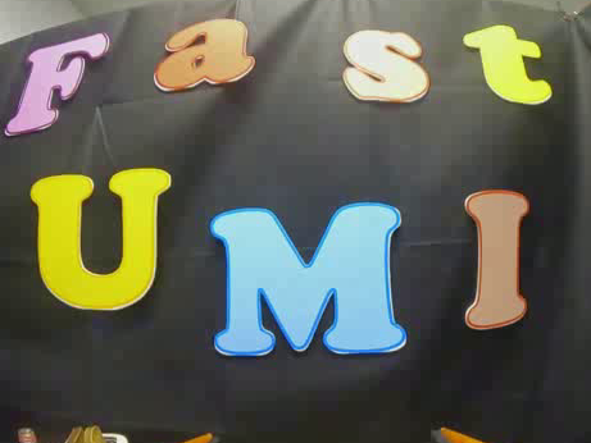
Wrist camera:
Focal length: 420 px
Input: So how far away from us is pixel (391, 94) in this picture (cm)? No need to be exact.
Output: 86 centimeters
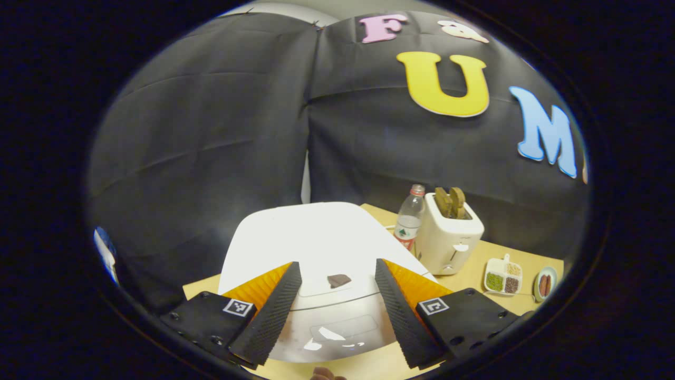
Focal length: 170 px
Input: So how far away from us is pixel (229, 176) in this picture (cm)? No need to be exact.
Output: 50 centimeters
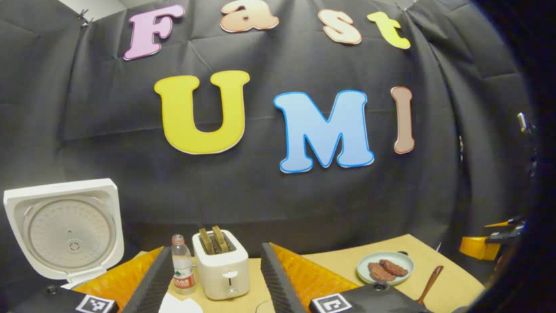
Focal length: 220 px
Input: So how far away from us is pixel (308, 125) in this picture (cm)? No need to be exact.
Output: 76 centimeters
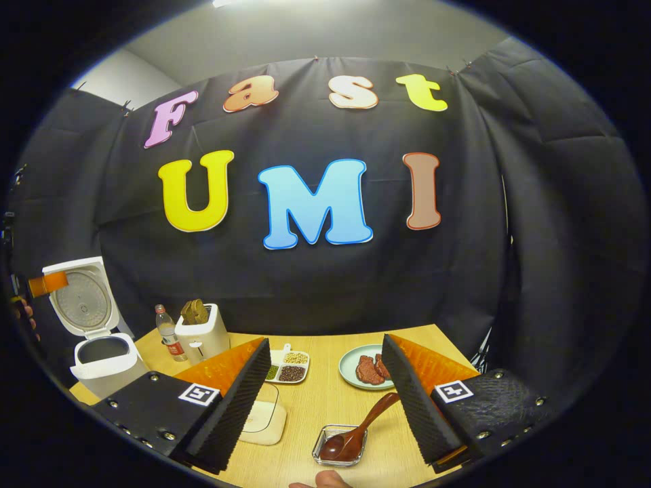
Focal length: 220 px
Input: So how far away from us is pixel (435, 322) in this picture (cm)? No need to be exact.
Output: 72 centimeters
